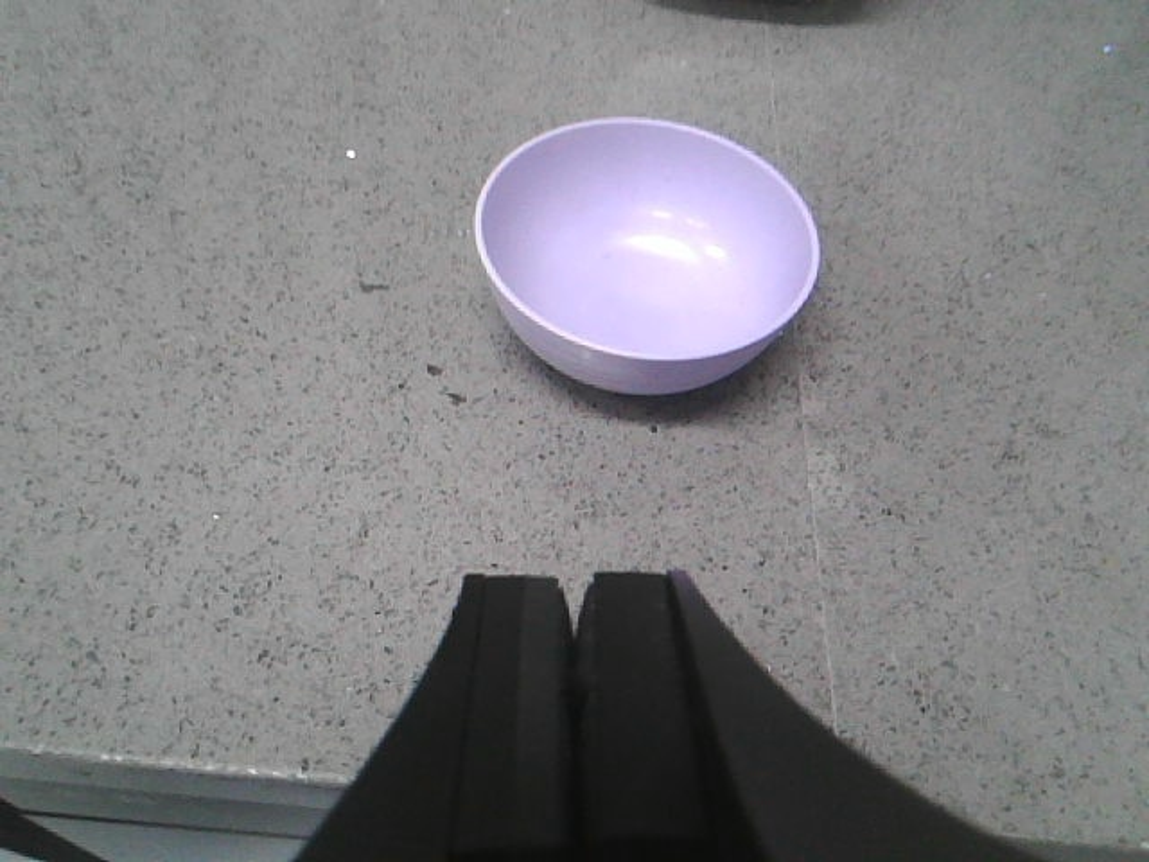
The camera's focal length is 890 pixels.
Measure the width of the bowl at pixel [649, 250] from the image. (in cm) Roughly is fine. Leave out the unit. 13
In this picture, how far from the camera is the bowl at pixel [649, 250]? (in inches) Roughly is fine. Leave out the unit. 16
